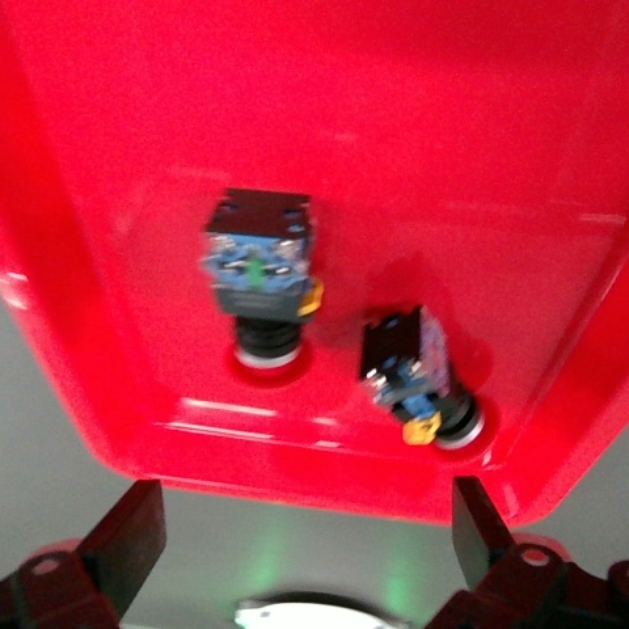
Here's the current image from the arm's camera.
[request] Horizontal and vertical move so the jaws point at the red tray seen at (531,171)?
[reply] Right by 7 centimeters and up by 11 centimeters.
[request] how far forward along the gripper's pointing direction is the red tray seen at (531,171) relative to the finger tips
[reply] About 2 centimeters.
